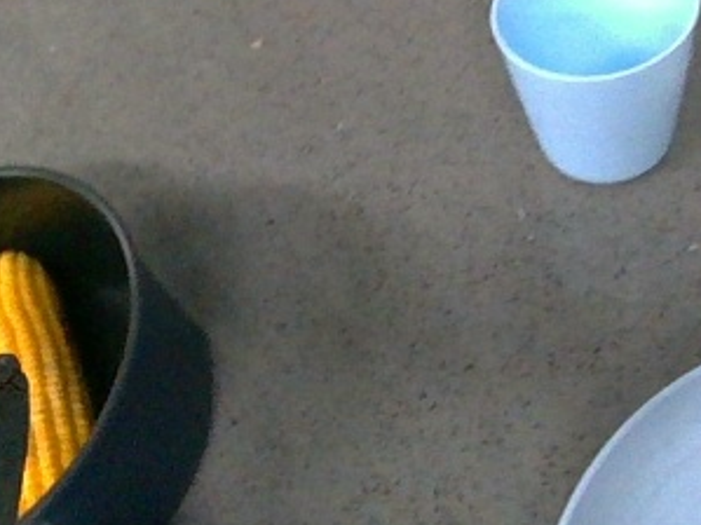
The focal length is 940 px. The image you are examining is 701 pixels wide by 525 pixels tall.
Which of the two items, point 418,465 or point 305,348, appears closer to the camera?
point 418,465

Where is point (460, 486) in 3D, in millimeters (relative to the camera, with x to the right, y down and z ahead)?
(40, 82, 355)

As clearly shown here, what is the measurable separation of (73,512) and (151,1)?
34.7 cm

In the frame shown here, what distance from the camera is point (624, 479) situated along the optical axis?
31.2cm

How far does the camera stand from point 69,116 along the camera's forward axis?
0.52 meters

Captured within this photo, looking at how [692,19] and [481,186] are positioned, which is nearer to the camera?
[692,19]

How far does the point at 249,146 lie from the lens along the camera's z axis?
1.552ft

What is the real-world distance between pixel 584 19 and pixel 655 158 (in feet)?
0.21

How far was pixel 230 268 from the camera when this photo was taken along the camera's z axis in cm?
43.5

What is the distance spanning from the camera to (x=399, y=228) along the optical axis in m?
0.42

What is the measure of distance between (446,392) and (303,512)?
71 mm

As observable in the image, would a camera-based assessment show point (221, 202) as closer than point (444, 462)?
No

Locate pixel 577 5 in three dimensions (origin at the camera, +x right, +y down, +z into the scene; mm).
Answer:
(94, -106, 378)

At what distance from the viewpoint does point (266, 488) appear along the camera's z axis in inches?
14.78

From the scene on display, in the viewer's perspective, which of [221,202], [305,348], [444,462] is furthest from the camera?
[221,202]

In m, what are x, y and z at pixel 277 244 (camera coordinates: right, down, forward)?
(-0.034, -0.009, 0.436)

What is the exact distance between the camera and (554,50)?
1.259 feet

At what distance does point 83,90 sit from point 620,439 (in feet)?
1.19

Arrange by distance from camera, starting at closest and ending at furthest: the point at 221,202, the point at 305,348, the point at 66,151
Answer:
the point at 305,348, the point at 221,202, the point at 66,151

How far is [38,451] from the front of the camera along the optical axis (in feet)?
1.15

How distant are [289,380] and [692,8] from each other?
21.6 centimetres

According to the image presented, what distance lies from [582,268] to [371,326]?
91 mm

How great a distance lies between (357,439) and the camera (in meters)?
0.38
